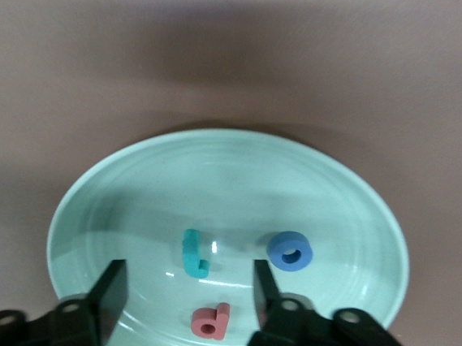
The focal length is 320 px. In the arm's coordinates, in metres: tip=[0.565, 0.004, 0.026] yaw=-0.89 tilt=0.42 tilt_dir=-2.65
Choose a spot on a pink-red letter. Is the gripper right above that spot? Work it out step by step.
Pink-red letter: at (211, 321)
Spot straight below the gripper: (194, 244)
Error right in the image: about 0.009 m
Error up in the image: about -0.067 m
Image right, in the arm's axes = (cos(yaw), sin(yaw)) = (cos(-0.89), sin(-0.89)) = (0.629, -0.777)
Image up, in the arm's axes = (-sin(yaw), cos(yaw)) = (0.777, 0.629)
Move = error right * image right + error up * image up = 0.009 * (0.629, -0.777) + (-0.067) * (0.777, 0.629) = (-0.046, -0.049) m
Goal = tip + move = (0.565, 0.004) + (-0.046, -0.049) = (0.519, -0.045) m
Length of the move = sqrt((-0.046)^2 + (-0.049)^2) = 0.067 m
Lined up (within 0.02 m)? 0.067 >= 0.02, so no
